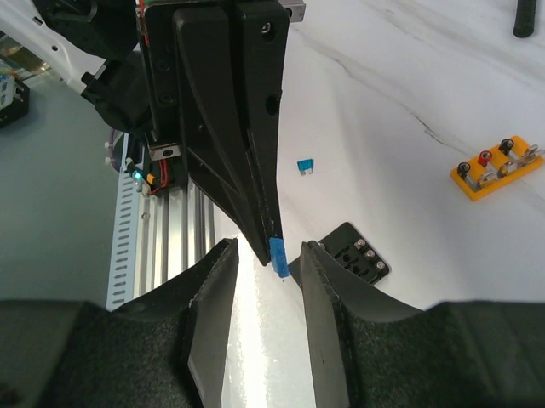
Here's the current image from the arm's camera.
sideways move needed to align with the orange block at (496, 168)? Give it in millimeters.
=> Right 227 mm.
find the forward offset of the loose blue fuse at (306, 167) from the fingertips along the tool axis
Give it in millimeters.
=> 223 mm.
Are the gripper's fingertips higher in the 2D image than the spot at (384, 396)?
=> Yes.
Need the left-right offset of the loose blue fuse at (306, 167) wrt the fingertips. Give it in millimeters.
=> Right 44 mm.
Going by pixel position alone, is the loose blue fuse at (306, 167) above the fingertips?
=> Yes.
